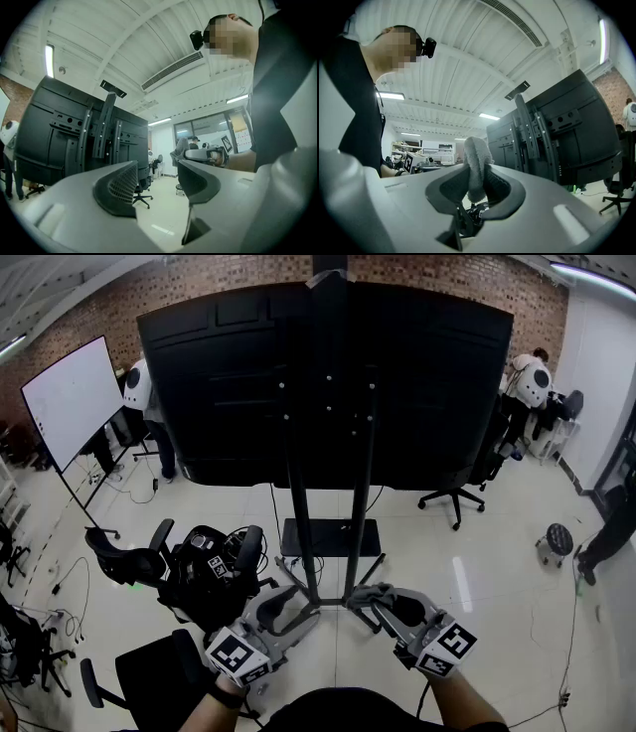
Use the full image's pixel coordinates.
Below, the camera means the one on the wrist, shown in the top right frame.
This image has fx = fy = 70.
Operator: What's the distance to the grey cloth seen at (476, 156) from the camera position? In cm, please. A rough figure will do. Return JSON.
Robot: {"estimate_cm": 10}
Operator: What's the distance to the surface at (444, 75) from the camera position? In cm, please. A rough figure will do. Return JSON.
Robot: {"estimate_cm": 139}
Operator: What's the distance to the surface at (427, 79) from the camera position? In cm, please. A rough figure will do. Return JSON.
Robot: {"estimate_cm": 139}
